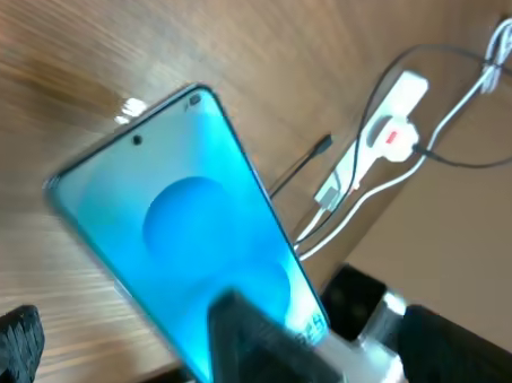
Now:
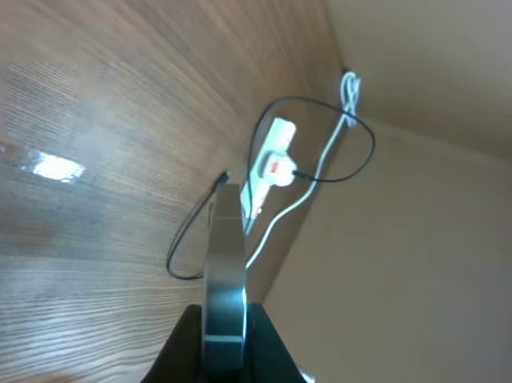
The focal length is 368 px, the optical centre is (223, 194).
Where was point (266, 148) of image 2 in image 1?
[384, 110]
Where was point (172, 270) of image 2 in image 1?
hidden
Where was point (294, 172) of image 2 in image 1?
[414, 145]
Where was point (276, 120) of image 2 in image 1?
[405, 73]
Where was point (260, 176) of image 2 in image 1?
[369, 145]
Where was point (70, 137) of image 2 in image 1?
[145, 66]
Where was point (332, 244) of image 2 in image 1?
[426, 232]
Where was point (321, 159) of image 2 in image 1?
[437, 129]
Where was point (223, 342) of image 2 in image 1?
moved
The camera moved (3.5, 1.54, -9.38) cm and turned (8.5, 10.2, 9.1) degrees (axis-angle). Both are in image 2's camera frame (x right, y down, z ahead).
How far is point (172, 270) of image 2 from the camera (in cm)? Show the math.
Match in image 1: hidden, so can't triangulate
Estimated depth ~ 52.5 cm
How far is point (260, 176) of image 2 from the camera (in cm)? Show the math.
Match in image 1: (369, 145)
Lens distortion: small
Without the rotation = (369, 145) rotated by (-8.5, -10.2, -9.1) degrees = (292, 185)
Parallax in x = 292 - 260 = 32 px
Pixels from centre = 292 - 223 = 69 px
Depth = (focal length * move right - pixels from centre * move ahead) / parallax = (368 * 3.5 - 69 * (-9.38)) / 32 = (1288 - (-647.22)) / 32 = 1935.22 / 32 = 60.5 cm
